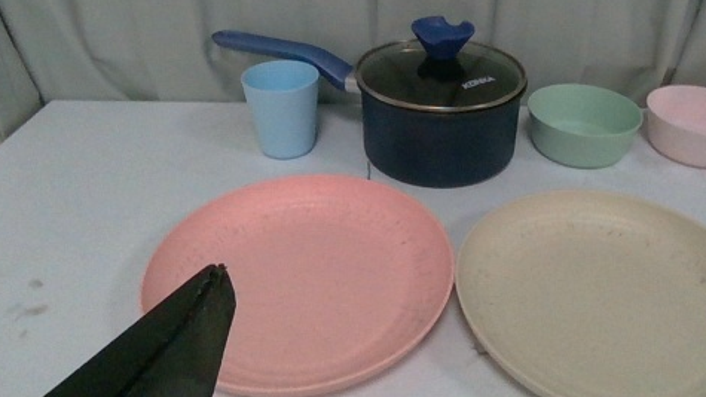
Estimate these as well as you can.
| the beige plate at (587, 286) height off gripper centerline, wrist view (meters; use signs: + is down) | 0.251 |
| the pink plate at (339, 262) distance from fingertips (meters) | 0.396 |
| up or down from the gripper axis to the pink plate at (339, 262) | down |
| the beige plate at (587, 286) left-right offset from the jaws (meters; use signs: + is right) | 0.130 |
